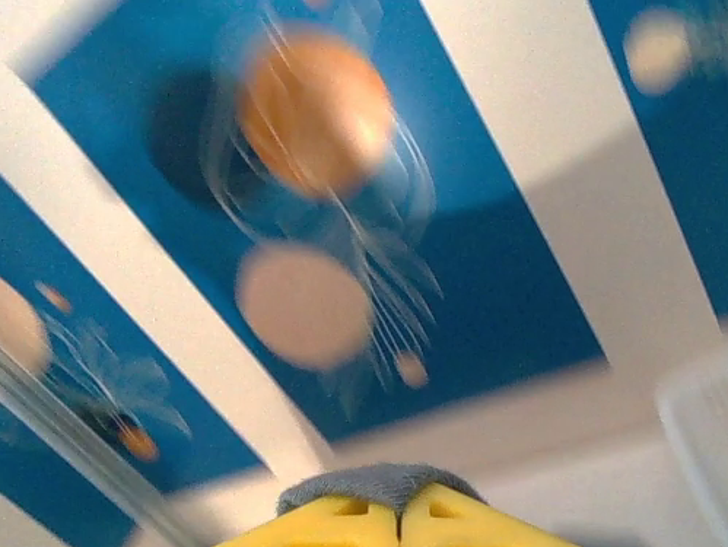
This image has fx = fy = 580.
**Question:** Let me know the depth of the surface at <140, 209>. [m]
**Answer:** The surface at <140, 209> sits about 0.703 m away.

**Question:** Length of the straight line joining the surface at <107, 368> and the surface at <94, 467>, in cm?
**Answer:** They're about 21.1 cm apart.

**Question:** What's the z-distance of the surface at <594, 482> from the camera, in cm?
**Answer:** Close to 68.7 cm.

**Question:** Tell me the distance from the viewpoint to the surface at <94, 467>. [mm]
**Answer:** Around 951 mm.

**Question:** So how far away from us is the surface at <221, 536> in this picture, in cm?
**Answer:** Estimated at 102.4 cm.

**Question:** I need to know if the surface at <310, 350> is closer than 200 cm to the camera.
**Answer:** Yes.

